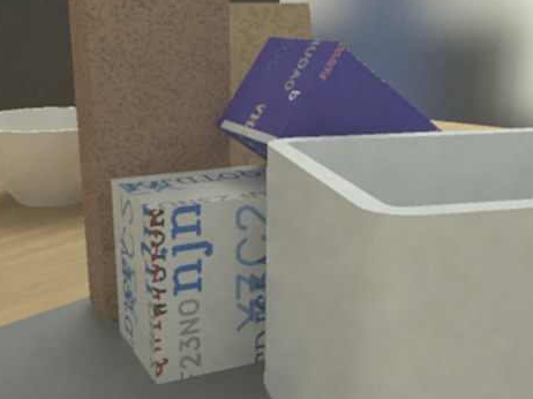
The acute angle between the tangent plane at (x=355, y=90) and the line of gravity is 0°.
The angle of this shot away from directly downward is 75°.
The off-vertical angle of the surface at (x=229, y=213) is 0°.
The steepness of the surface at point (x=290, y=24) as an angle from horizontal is 52°.
